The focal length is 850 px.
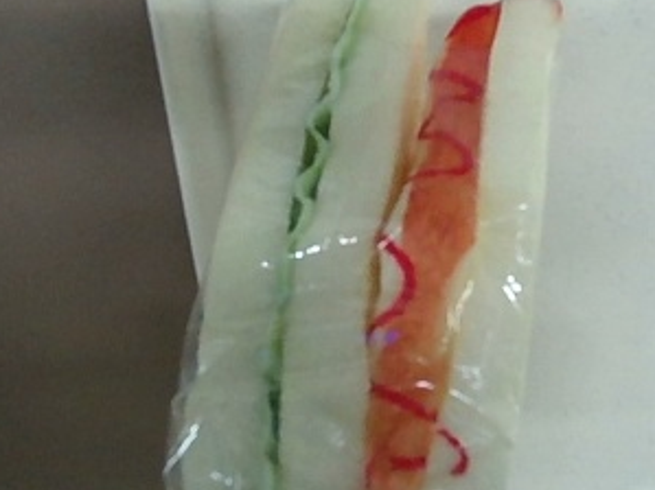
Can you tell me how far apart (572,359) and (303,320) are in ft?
0.418

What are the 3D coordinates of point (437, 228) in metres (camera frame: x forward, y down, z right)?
(0.133, -0.003, 0.017)

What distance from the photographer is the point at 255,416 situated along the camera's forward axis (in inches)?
4.81

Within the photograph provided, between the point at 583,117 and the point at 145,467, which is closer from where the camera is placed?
the point at 583,117

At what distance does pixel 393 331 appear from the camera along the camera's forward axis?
125 mm

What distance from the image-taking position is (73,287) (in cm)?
24.9

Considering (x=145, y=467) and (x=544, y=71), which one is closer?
(x=544, y=71)

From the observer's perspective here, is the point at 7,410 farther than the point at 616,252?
Yes

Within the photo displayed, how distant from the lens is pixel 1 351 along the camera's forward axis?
26.1cm

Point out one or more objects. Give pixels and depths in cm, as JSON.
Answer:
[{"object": "sandwich", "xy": [366, 327], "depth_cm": 12.5}]

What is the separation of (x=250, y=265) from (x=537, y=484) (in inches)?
6.03

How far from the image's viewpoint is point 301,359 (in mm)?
124

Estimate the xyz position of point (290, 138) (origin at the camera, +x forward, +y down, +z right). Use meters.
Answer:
(0.144, -0.018, -0.006)

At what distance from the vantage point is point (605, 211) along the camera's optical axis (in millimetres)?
211

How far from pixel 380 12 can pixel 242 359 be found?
7.3cm

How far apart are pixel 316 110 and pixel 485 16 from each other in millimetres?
42

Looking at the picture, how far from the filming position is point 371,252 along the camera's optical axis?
13.0cm

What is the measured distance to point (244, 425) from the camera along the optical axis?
0.400 ft
